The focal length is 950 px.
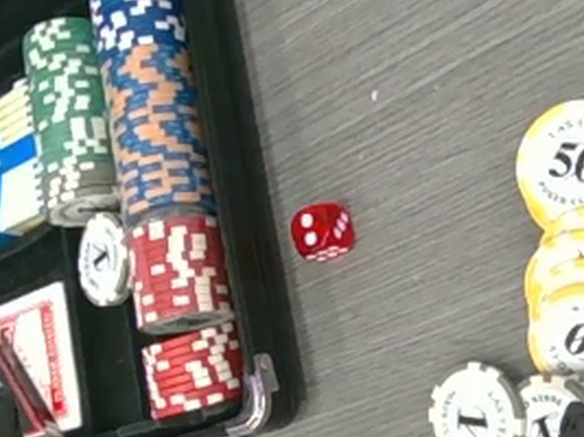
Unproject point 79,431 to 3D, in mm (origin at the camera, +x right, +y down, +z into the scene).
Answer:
(-91, 92, 401)

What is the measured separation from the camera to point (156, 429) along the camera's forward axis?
0.357m

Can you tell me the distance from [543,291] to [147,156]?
160 millimetres

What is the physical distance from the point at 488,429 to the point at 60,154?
0.208 meters

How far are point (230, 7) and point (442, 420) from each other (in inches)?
7.83

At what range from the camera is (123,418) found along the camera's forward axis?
0.400 meters

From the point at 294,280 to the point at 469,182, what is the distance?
0.083 meters

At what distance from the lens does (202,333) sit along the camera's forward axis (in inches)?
13.80

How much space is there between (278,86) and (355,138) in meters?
0.046

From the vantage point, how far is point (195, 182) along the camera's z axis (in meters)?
0.369

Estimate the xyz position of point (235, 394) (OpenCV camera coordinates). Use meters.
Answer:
(-0.021, 0.065, 0.346)

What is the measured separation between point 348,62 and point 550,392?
0.504 ft

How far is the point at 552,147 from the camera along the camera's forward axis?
0.308 metres

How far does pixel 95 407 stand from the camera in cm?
40.7

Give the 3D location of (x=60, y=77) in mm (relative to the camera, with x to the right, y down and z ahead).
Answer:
(-98, -59, 408)

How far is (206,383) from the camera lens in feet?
1.130

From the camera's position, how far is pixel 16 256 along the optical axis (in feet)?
1.517

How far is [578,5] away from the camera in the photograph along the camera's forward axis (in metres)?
0.328
